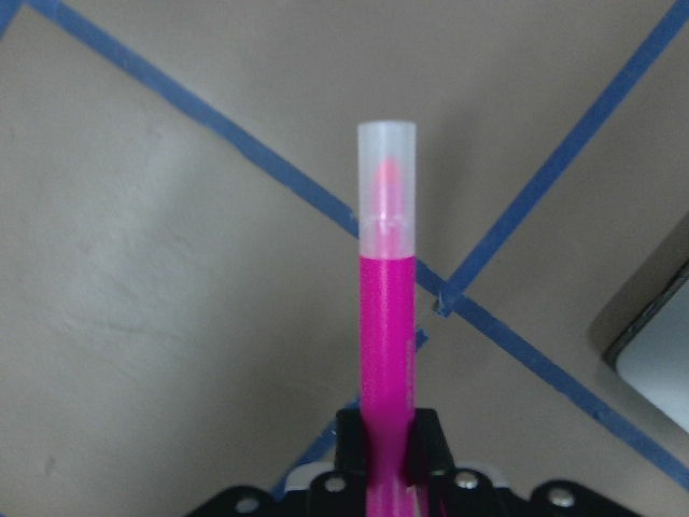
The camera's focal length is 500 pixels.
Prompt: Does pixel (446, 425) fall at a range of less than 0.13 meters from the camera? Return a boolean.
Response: false

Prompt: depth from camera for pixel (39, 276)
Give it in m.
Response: 0.237 meters or so.

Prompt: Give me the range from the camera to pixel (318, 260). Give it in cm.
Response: 23.9 centimeters.

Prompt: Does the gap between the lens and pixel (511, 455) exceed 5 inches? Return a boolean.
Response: true

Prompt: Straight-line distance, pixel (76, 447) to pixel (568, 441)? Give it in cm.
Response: About 25.4 centimeters.

